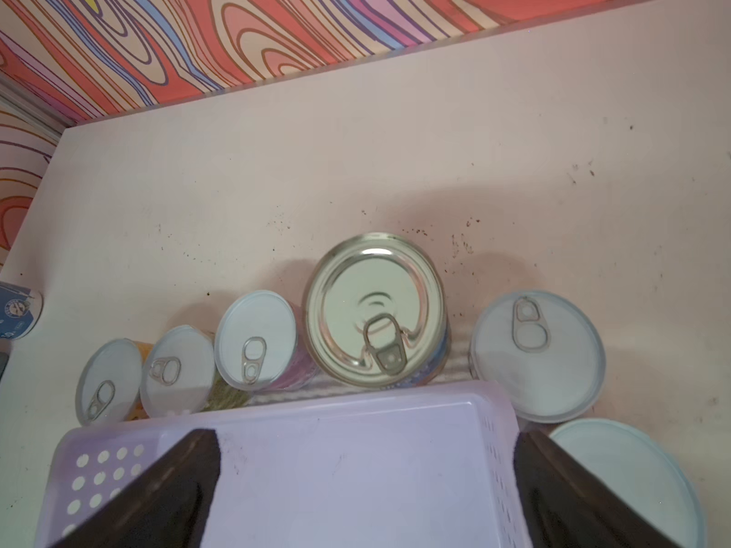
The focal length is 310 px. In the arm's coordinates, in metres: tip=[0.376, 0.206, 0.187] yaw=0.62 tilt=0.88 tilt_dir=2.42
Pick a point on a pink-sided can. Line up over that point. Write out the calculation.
Pink-sided can: pixel (263, 358)
Spot straight below the gripper: (427, 422)
Gap right in the picture ≈ -0.120 m
Gap up in the picture ≈ 0.042 m
Picture right, in the arm's axes = (cos(yaw), sin(yaw)) = (cos(0.62), sin(0.62)) = (0.814, 0.581)
Picture up, in the arm's axes = (-sin(yaw), cos(yaw)) = (-0.581, 0.814)
Move = gap right · picture right + gap up · picture up = -0.120 · (0.814, 0.581) + 0.042 · (-0.581, 0.814) = (-0.122, -0.036) m
Target = tip + move = (0.376, 0.206) + (-0.122, -0.036) = (0.254, 0.170) m
Distance to move = √((-0.122)² + (-0.036)²) = 0.127 m
Lined up already (within 0.02 m)? 0.127 ≥ 0.02, so no
